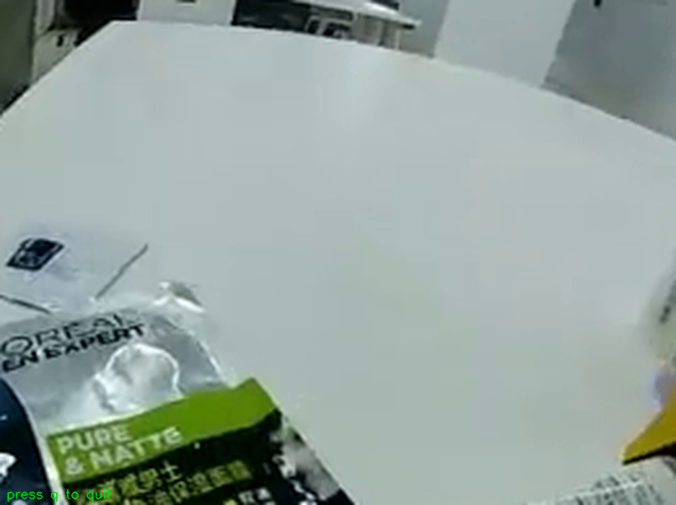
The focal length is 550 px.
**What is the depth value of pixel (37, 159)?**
The depth is 318 mm.

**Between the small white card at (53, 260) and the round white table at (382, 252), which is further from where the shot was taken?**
Looks like the round white table.

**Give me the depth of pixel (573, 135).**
It's roughly 753 mm from the lens.

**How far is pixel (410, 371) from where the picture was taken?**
Depth: 209 mm.

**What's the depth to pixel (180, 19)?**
About 1993 mm from the camera.

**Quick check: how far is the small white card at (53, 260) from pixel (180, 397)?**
It comes to 105 mm.

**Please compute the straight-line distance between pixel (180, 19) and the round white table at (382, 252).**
My estimate is 2060 mm.

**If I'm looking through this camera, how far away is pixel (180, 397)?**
170 mm from the camera.

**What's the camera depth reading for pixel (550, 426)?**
Pixel (550, 426) sits about 197 mm away.

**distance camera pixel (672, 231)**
It's roughly 481 mm from the lens.

